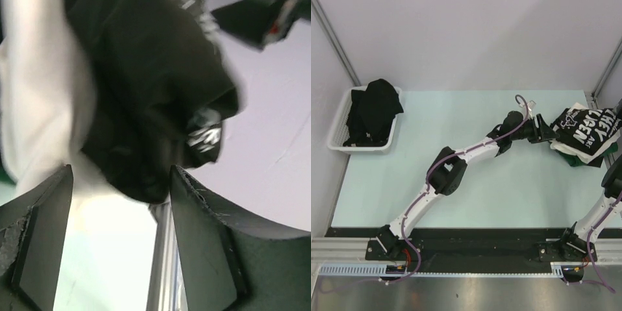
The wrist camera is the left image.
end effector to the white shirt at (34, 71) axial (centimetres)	3.1
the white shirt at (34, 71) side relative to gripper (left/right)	left
